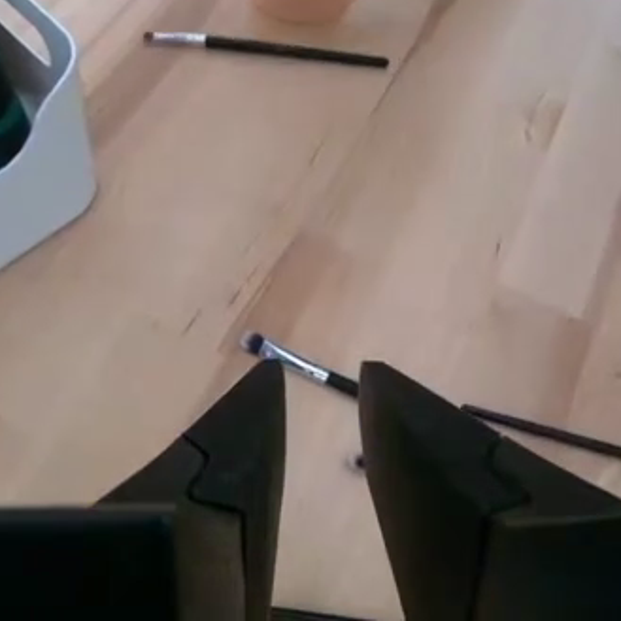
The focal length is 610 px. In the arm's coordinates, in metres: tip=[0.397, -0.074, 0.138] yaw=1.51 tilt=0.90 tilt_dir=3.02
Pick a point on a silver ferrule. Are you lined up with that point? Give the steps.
Silver ferrule: at (165, 36)
Spot straight below the gripper: (267, 534)
Gap right in the image: about -0.061 m
Gap up in the image: about 0.268 m
Image right, in the arm's axes = (cos(yaw), sin(yaw)) = (cos(1.51), sin(1.51)) = (0.061, 0.998)
Image up, in the arm's axes = (-sin(yaw), cos(yaw)) = (-0.998, 0.061)
Move = gap right * image right + gap up * image up = -0.061 * (0.061, 0.998) + 0.268 * (-0.998, 0.061) = (-0.271, -0.045) m
Goal = tip + move = (0.397, -0.074) + (-0.271, -0.045) = (0.126, -0.119) m
Length of the move = sqrt((-0.271)^2 + (-0.045)^2) = 0.275 m
Lined up (within 0.02 m)? 0.275 >= 0.02, so no
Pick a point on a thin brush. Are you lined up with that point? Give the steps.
Thin brush: at (253, 344)
Spot straight below the gripper: (267, 534)
Gap right in the image: about -0.007 m
Gap up in the image: about 0.077 m
Image right, in the arm's axes = (cos(yaw), sin(yaw)) = (cos(1.51), sin(1.51)) = (0.061, 0.998)
Image up, in the arm's axes = (-sin(yaw), cos(yaw)) = (-0.998, 0.061)
Move = gap right * image right + gap up * image up = -0.007 * (0.061, 0.998) + 0.077 * (-0.998, 0.061) = (-0.077, -0.002) m
Goal = tip + move = (0.397, -0.074) + (-0.077, -0.002) = (0.320, -0.076) m
Length of the move = sqrt((-0.077)^2 + (-0.002)^2) = 0.077 m
Lined up (within 0.02 m)? 0.077 >= 0.02, so no
